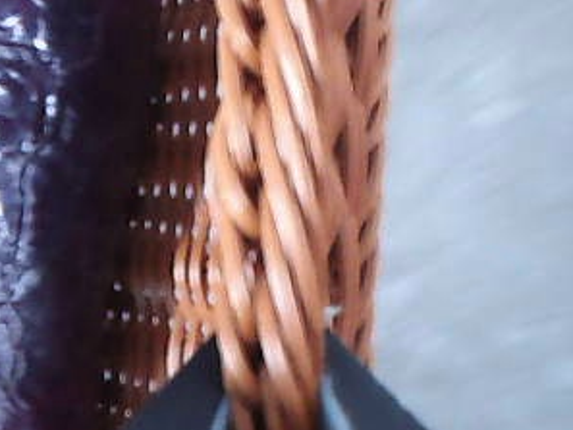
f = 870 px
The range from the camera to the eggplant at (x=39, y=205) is 0.187 meters.
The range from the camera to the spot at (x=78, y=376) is 0.183 meters.
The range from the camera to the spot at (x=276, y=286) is 0.107 meters.
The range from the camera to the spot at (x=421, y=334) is 0.360 meters.
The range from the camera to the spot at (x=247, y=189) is 0.111 meters.
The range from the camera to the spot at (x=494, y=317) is 0.349 meters.
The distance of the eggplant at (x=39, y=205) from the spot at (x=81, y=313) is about 0.025 meters.
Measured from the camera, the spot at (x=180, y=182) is 0.214 meters away.
